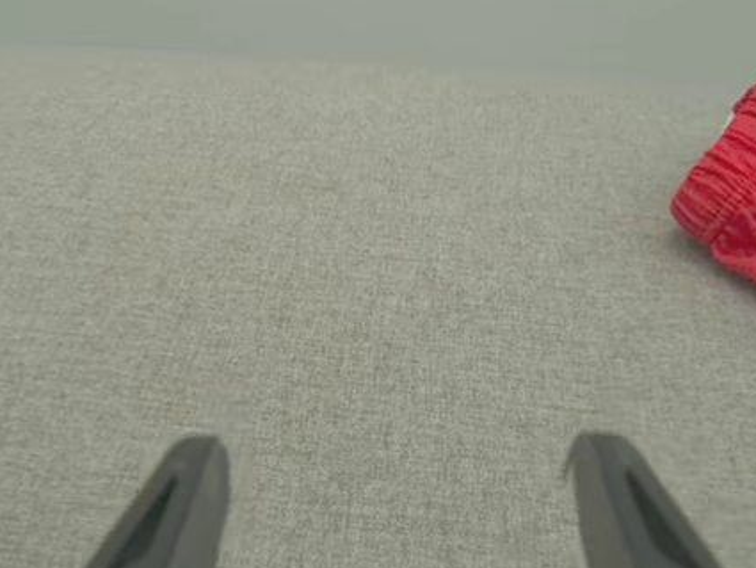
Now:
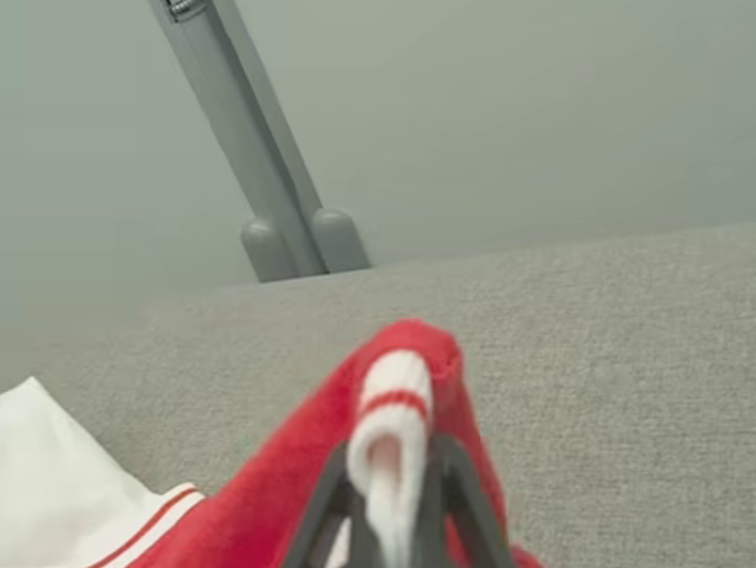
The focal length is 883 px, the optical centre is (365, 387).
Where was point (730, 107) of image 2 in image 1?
[334, 20]
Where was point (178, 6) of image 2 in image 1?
out of view
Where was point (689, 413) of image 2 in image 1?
[215, 125]
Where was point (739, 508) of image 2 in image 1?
[233, 174]
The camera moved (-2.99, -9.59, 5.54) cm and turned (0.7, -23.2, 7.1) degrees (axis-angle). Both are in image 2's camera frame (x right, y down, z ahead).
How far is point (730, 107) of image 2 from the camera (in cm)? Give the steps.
Same point in image 1: (334, 20)
Lens distortion: small
With the camera's turn undone = (334, 20) rotated by (-0.7, 23.2, -7.1) degrees = (656, -5)
Disparity in y = -5 − 107 = -112 px
Pixels from centre = -5 − 387 = -392 px
Depth = (focal length × move down − pixels from centre × move ahead) / disparity = (883 × (-9.59) − (-392) × 5.54) / (-112) = (-8467.97 − (-2171.68)) / (-112) = -6296.29 / (-112) = 56.2 cm
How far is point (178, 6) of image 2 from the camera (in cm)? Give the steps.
Same point in image 1: out of view, so can't triangulate
Depth ≈ 63.0 cm
